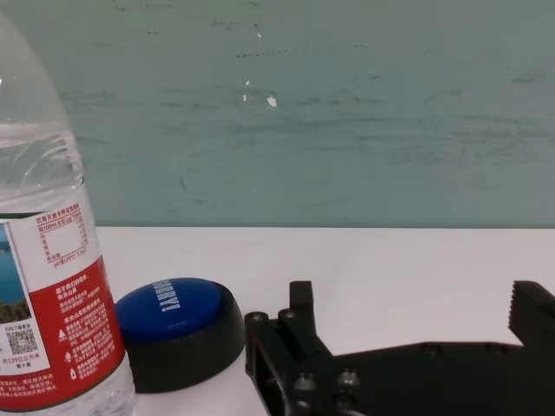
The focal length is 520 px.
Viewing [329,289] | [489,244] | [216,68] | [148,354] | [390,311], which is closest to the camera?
[148,354]

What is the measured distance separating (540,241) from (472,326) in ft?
0.49

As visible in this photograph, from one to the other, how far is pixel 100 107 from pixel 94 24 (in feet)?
0.26

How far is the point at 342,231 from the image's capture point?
49.3 centimetres

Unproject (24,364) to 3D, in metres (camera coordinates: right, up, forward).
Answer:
(-0.107, -0.061, 0.218)

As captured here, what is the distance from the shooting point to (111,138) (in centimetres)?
54.1

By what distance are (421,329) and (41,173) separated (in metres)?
0.23

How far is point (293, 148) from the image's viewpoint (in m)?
0.49

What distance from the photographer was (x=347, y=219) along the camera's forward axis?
1.650ft

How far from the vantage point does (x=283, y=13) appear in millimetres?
452

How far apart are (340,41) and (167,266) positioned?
244 mm

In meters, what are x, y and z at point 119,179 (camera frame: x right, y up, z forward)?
(-0.176, 0.037, 0.557)

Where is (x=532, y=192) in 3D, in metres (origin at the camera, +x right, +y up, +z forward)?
(0.211, 0.019, 0.453)

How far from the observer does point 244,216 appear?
532mm

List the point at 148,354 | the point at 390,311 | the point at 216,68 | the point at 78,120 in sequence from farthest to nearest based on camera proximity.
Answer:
1. the point at 78,120
2. the point at 216,68
3. the point at 390,311
4. the point at 148,354

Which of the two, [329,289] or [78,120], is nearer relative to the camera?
[329,289]

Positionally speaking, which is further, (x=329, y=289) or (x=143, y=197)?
(x=143, y=197)

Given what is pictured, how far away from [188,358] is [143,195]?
302 millimetres

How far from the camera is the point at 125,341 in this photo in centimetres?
28.7

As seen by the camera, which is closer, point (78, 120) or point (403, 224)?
point (403, 224)

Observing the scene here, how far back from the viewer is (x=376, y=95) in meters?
0.46

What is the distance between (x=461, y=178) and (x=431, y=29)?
12.8cm

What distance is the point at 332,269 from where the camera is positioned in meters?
0.42
